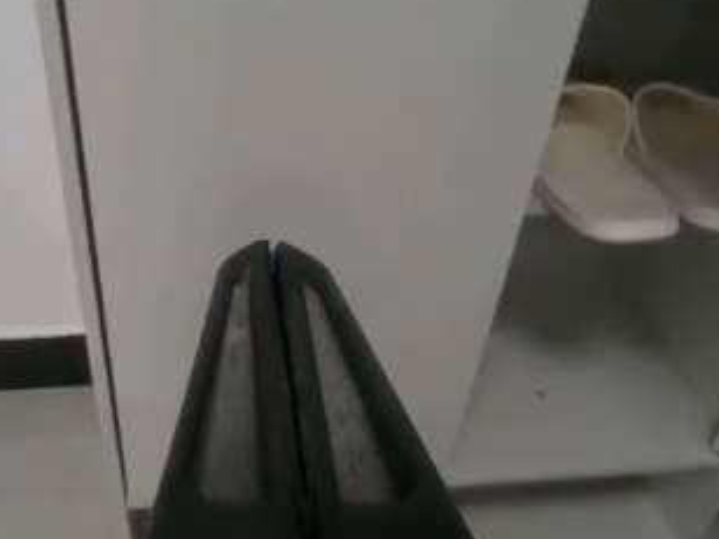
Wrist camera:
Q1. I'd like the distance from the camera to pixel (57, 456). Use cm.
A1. 66.2 centimetres

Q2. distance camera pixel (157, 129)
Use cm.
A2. 32.3 centimetres

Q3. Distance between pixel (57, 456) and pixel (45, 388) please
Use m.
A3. 0.085 metres

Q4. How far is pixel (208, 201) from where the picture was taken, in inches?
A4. 13.9 inches

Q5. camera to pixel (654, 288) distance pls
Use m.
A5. 0.690 metres

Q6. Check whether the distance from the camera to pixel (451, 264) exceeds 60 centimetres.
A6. no

